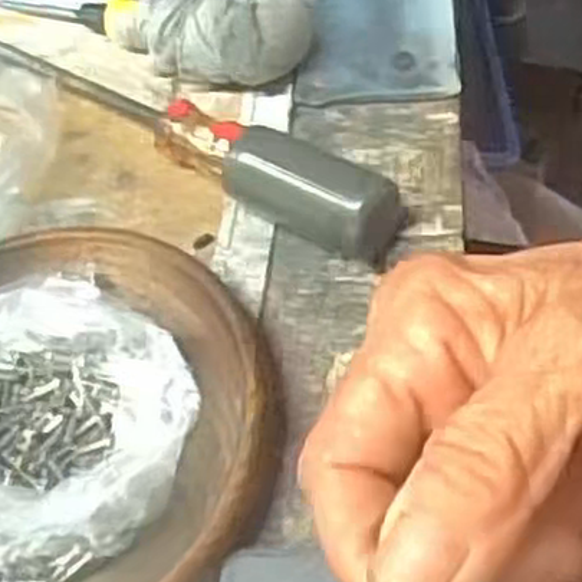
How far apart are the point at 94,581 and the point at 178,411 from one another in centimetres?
4.3

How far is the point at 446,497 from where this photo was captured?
0.185 m

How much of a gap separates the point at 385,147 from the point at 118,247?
0.087m

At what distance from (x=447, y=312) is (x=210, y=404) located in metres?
0.089

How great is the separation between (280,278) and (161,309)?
0.035 m

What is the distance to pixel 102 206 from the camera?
322 millimetres

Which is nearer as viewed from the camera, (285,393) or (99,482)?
(99,482)

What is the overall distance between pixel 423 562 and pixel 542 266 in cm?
6.3

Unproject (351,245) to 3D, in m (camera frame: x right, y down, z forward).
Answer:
(0.017, -0.013, 0.287)

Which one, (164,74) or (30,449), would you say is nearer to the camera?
(30,449)

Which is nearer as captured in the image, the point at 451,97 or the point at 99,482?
the point at 99,482

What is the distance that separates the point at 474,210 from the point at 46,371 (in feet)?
1.630

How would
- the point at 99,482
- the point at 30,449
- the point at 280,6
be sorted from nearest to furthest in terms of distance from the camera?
the point at 99,482
the point at 30,449
the point at 280,6

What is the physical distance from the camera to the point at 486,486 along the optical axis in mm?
184

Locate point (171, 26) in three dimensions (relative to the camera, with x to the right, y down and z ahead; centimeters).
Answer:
(-3.7, -8.2, 32.1)

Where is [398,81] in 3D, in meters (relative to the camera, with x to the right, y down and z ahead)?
(0.034, -0.066, 0.324)

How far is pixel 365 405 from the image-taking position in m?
0.202

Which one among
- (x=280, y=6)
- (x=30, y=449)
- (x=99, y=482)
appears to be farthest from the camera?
(x=280, y=6)

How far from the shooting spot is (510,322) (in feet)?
0.666

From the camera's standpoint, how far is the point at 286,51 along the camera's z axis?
0.317 meters

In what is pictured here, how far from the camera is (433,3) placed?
1.092 feet

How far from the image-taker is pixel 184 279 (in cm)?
28.4

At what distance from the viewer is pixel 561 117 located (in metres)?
1.072
